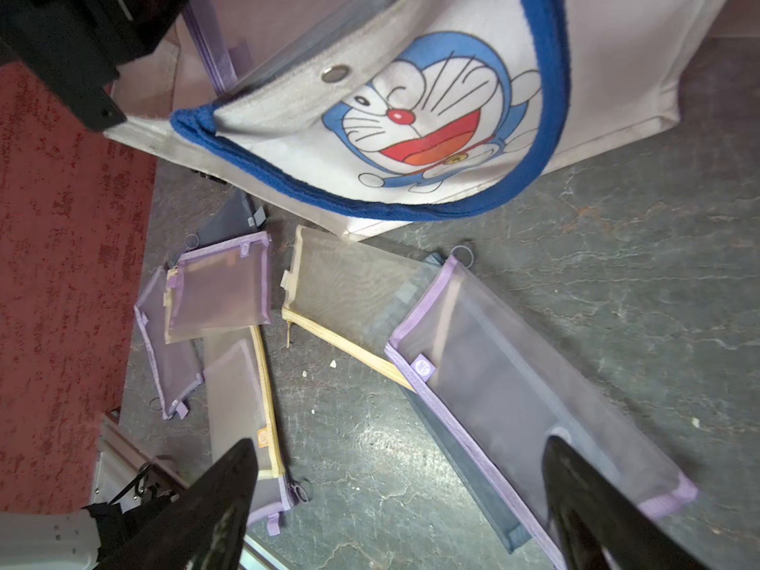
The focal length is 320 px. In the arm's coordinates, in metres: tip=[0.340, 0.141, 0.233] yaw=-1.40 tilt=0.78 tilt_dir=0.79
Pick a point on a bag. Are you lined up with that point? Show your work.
Bag: pixel (508, 395)
Spot straight below the gripper: (520, 375)
Error right in the picture ≈ -0.010 m
Error up in the picture ≈ -0.018 m
Picture right, in the arm's axes = (cos(yaw), sin(yaw)) = (cos(-1.40), sin(-1.40)) = (0.170, -0.985)
Picture up, in the arm's axes = (-sin(yaw), cos(yaw)) = (0.985, 0.170)
Move = error right × picture right + error up × picture up = -0.010 × (0.170, -0.985) + (-0.018) × (0.985, 0.170) = (-0.019, 0.007) m
Target = tip + move = (0.340, 0.141) + (-0.019, 0.007) = (0.321, 0.148) m
Distance to move = √((-0.019)² + 0.007²) = 0.02025 m
Lined up (within 0.02 m)? 0.02025 ≥ 0.02, so no
